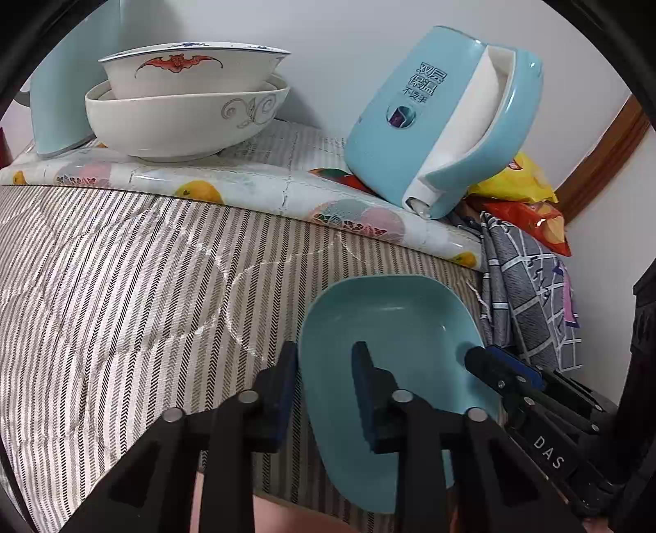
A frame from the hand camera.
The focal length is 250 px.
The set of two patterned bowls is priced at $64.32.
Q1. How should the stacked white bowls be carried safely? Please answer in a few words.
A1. Upright, with both hands.

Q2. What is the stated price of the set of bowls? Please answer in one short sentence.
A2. The set of bowls is priced at $64.32.

Q3. What's the camera depth reading for point x=221, y=392?
A3. Around 11.8cm.

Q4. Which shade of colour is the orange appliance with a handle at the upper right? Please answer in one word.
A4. Blue

Q5. What's the 3D distance point x=431, y=348 to the teal squarish plate near x=402, y=328?
A5. Around 2.9cm.

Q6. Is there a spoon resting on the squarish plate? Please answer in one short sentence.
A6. No, there is no spoon on the plate.

Q7. how about the teal squarish plate near x=402, y=328, is it farther than 30cm from the camera
A7. No.

